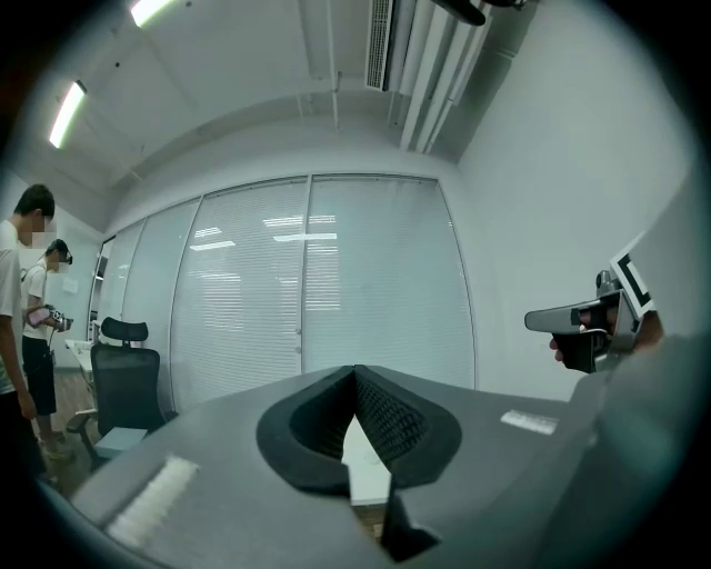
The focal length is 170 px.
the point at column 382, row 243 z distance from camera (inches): 42.4
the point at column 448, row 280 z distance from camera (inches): 40.3
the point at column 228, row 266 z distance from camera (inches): 39.5
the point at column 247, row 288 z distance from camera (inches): 38.1
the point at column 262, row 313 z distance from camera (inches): 36.7
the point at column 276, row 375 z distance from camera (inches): 33.2
